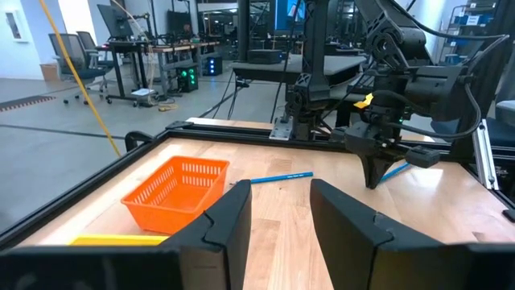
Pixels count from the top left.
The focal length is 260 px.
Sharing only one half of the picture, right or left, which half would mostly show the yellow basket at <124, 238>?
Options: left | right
left
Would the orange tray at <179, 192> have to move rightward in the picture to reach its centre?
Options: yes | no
yes
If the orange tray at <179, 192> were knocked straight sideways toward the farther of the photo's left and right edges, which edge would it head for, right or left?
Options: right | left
right
